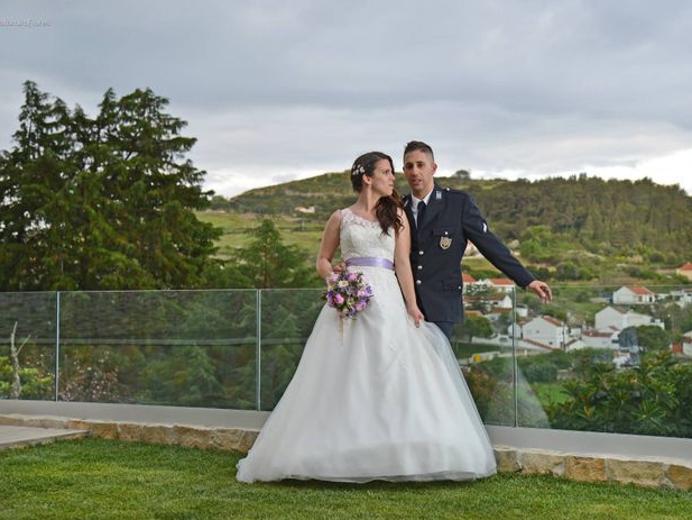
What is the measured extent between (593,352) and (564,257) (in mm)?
38418

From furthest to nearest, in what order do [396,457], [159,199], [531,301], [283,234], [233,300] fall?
[283,234] → [159,199] → [233,300] → [531,301] → [396,457]

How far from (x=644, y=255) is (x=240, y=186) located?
20096 mm

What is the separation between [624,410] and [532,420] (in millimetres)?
555

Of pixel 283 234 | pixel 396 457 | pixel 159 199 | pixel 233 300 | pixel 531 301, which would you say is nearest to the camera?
pixel 396 457

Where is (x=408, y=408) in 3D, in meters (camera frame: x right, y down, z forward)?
(0.32, 0.76, 4.86)

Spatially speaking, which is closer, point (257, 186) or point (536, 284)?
point (536, 284)

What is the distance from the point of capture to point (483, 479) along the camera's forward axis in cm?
515

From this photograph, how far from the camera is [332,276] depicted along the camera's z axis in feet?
16.7

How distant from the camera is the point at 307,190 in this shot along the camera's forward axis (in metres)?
52.0

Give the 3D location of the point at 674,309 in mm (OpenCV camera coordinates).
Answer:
(1842, 277, 5303)

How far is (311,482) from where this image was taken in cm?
505

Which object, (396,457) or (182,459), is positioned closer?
(396,457)

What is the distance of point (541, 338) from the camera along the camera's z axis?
5681mm

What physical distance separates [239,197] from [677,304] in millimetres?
42173

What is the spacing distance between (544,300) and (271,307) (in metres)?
2.37

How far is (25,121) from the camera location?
37165mm

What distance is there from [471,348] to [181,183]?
31886mm

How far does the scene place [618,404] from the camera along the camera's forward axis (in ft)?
18.1

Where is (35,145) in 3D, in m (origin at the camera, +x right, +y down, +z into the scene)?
(-12.19, -4.49, 37.01)

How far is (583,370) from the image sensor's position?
18.3ft

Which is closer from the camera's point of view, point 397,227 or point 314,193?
point 397,227

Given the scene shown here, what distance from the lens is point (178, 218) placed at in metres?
34.4
